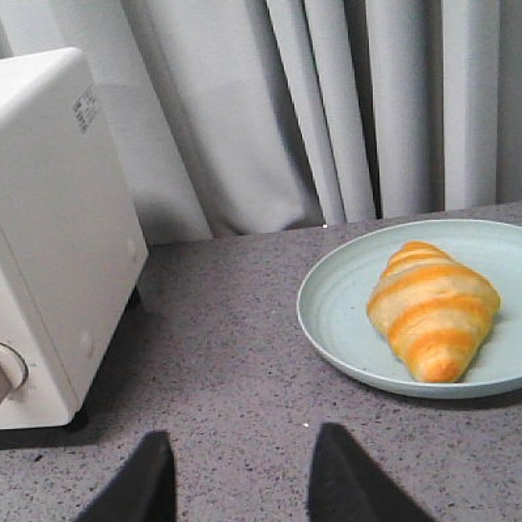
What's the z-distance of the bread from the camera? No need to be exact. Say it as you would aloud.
Forty-one centimetres.
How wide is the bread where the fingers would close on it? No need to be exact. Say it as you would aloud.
Eight centimetres.
